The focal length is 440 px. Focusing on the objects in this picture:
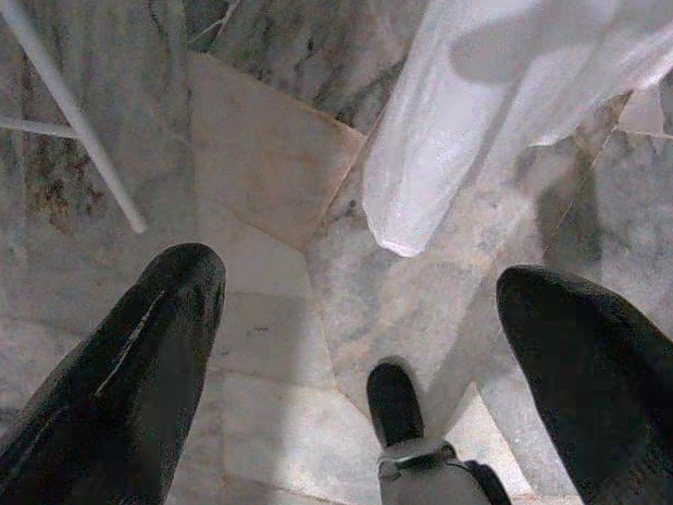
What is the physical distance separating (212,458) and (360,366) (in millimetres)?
263

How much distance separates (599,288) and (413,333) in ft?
1.875

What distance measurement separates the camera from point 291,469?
25.18 inches

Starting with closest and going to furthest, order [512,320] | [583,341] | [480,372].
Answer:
[583,341]
[512,320]
[480,372]

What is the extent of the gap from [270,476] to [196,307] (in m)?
0.648

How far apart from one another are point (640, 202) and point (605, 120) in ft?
0.419

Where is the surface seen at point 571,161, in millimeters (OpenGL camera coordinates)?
(336, 130, -627)

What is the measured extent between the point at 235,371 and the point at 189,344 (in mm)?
616

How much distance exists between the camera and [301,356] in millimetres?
652

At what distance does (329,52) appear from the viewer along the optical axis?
2.240 feet

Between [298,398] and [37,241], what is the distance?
0.494 meters

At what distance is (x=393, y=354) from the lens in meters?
0.637

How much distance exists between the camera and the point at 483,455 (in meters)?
0.611

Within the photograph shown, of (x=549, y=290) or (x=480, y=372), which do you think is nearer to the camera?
(x=549, y=290)

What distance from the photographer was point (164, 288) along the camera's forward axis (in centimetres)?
7.6

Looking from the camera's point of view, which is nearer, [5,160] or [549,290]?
[549,290]

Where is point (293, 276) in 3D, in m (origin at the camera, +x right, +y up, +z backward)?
(-0.066, -0.037, -0.663)

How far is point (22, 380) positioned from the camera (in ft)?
2.276

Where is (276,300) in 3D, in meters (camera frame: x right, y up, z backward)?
(-0.091, -0.074, -0.663)

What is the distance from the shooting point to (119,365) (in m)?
0.061

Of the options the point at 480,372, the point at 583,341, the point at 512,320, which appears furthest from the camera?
the point at 480,372

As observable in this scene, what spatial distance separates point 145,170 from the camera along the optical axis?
27.50 inches
